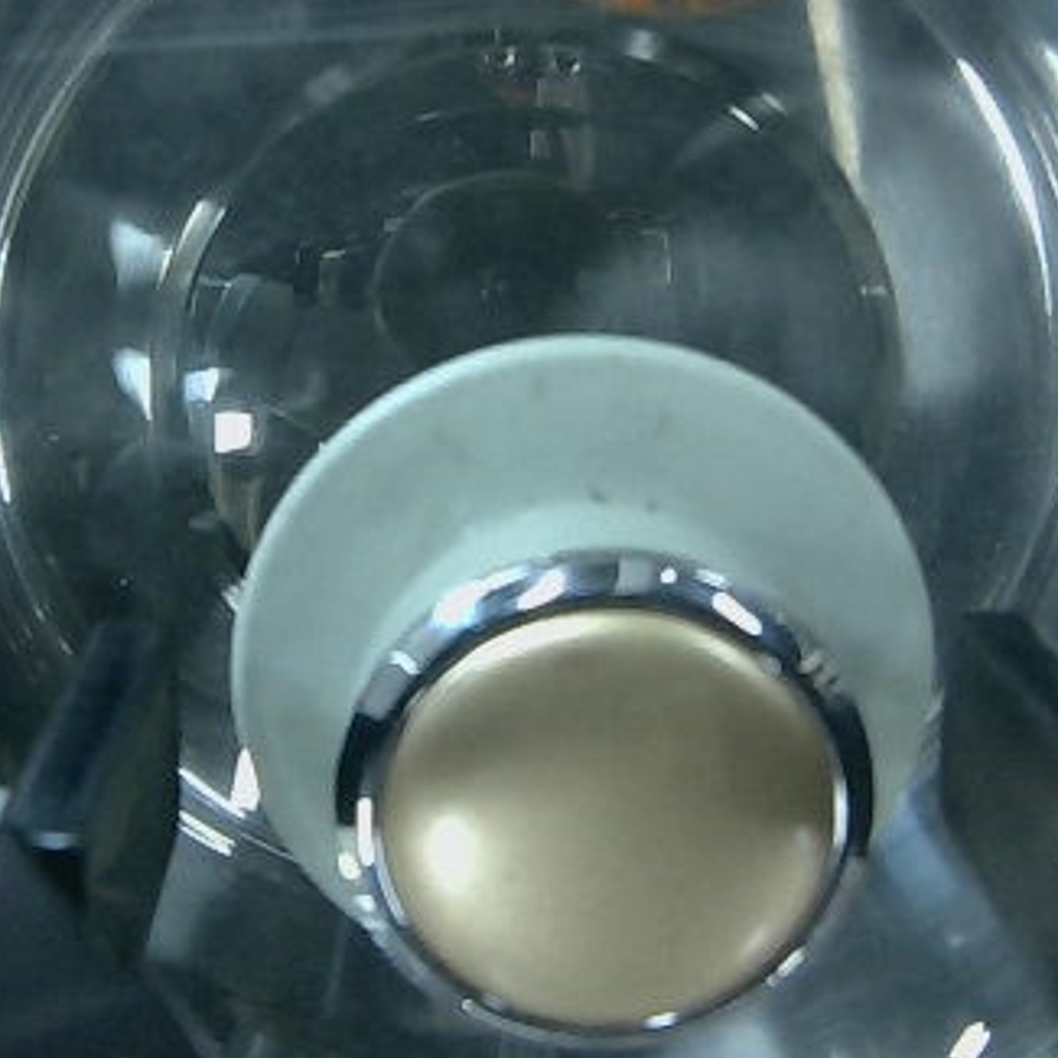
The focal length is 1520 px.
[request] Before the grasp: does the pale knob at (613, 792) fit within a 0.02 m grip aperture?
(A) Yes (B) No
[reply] B
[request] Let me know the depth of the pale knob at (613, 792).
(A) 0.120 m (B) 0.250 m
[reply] A
